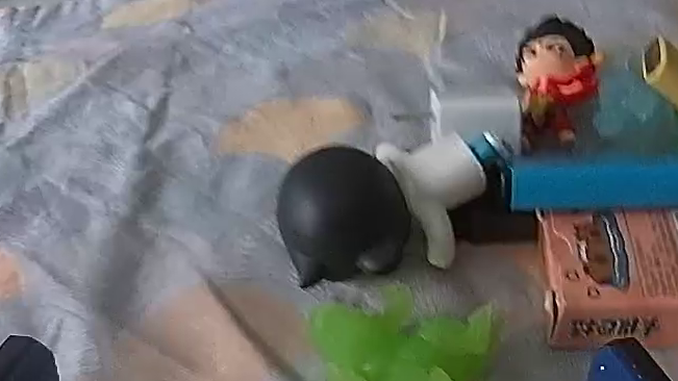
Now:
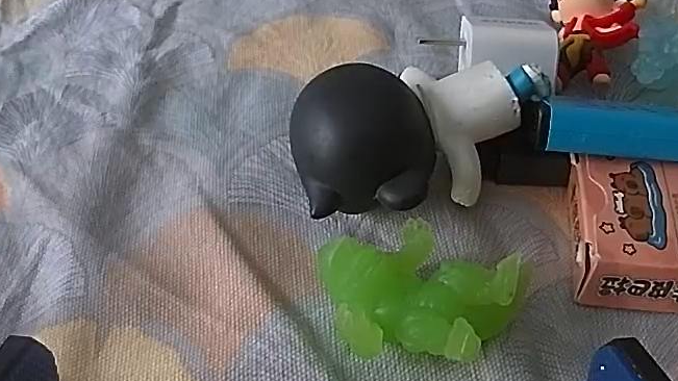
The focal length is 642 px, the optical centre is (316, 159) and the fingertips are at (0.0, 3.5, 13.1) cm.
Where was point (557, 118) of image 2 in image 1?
[520, 180]
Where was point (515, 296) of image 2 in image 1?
[488, 344]
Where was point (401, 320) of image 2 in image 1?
[386, 373]
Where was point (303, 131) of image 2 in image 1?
[289, 209]
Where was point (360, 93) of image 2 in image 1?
[338, 170]
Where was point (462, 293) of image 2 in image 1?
[440, 345]
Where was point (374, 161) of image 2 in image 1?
[354, 232]
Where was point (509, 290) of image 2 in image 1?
[483, 340]
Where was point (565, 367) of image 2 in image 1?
out of view
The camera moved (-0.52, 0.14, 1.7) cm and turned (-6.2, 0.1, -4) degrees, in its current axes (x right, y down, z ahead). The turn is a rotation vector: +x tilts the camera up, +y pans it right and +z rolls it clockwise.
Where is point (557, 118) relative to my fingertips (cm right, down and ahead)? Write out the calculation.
Same point in image 1: (520, 180)
Lens distortion: too large to triangulate
Estimated depth ~ 15.5 cm
Right of the camera ~ 6.1 cm
Down from the camera ~ -1.1 cm
From the fingertips = (right, down, depth) - fingertips = (6.1, -1.1, 15.5) - (0.0, 3.5, 13.1) = (6.1, -4.6, 2.4) cm
Between the fingers? no
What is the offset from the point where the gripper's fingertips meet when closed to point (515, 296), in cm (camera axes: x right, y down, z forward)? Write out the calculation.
Same point in image 1: (488, 344)
Lens distortion: large, but it mostly cancels out here
With the camera's turn undone = (488, 344) rotated by (6.2, -0.1, 4) degrees = (472, 282)
Disparity in x = 472 - 515 = -43 px
Pixels from centre = 472 - 316 = 156 px
Depth = (focal length * move right - pixels from centre * move ahead) / disparity = (642 * (-0.52) - 156 * 1.7) / (-43) = (-333.84 - 265.2) / (-43) = -599.04 / (-43) = 13.9 cm
Right of the camera ~ 4.5 cm
Down from the camera ~ 3.1 cm
From the fingertips = (right, down, depth) - fingertips = (4.5, 3.1, 13.9) - (0.0, 3.5, 13.1) = (4.5, -0.4, 0.8) cm
Between the fingers? maybe
